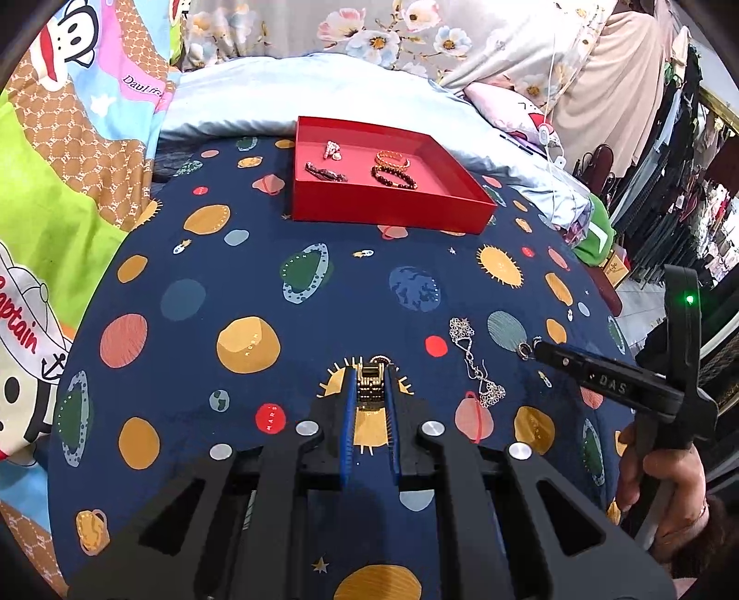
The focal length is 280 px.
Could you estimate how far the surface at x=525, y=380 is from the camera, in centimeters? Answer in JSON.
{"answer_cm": 22.4}

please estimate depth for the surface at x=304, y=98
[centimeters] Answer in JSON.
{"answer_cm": 49.3}

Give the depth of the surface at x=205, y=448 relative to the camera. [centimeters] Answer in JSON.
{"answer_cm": 13.4}

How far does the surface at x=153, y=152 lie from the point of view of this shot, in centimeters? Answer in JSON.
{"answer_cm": 30.3}

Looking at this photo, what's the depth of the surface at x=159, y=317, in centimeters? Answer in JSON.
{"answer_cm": 17.6}

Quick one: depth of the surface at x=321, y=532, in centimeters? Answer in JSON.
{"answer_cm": 12.1}

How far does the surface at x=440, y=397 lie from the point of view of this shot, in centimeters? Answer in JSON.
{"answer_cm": 19.7}

